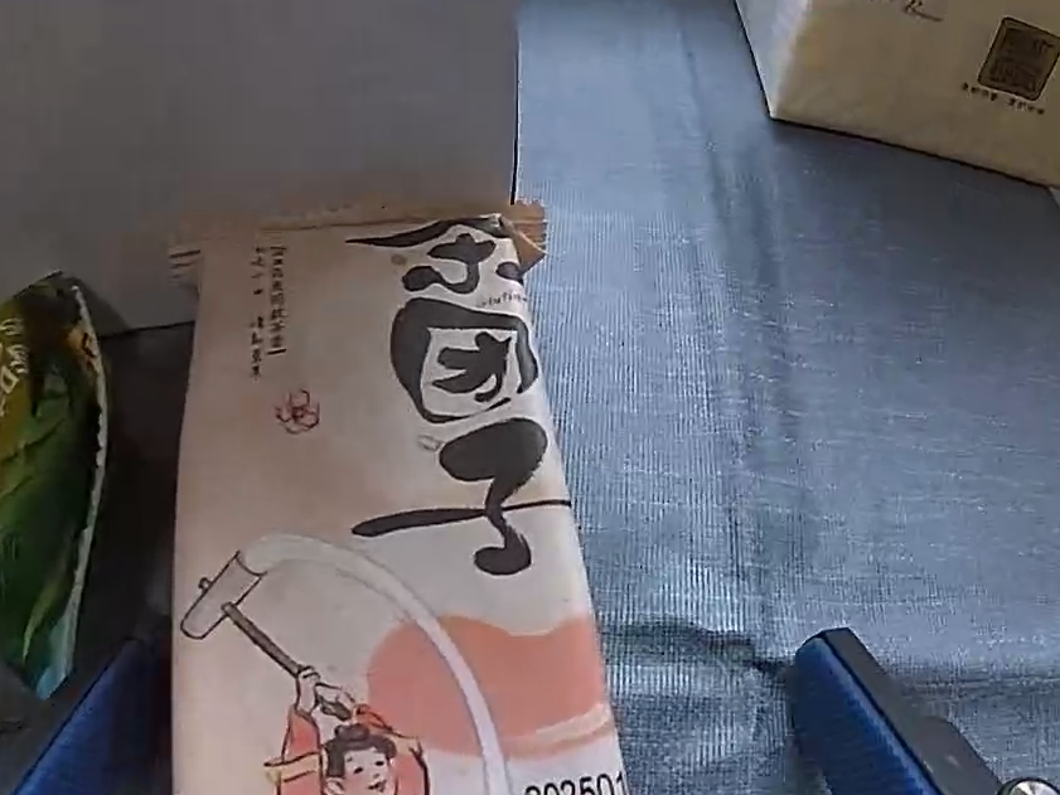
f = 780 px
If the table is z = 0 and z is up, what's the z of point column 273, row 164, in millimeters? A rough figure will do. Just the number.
38
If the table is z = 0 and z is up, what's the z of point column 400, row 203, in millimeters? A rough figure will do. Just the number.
27
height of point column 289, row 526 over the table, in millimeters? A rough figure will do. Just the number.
28
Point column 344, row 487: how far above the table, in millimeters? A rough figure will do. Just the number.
28
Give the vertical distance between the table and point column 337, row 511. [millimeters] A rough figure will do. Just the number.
28
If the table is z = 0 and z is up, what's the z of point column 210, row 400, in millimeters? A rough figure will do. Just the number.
28
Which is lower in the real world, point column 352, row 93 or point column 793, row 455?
point column 793, row 455
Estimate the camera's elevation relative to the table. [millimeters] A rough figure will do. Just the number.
120
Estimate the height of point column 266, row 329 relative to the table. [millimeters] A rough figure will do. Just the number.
28
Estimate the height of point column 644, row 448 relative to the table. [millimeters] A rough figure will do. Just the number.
0
